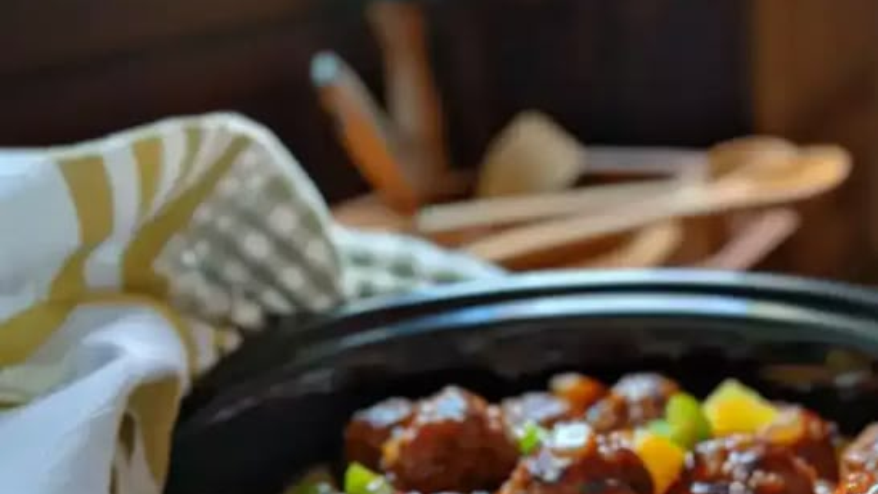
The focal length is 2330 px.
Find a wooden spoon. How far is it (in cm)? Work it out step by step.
Location: (681, 205)
Edges: (471, 253), (848, 163)
Span in pixels = sqrt((848 - 471)^2 + (253 - 163)^2) = 388 px
Actual span ≈ 14.3 cm
Depth = focal length * actual span / span in pixels = 2330 * 14.3 / 388 = 85.9 cm
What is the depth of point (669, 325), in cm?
66.6
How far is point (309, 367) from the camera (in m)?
0.657
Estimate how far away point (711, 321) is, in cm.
66.3
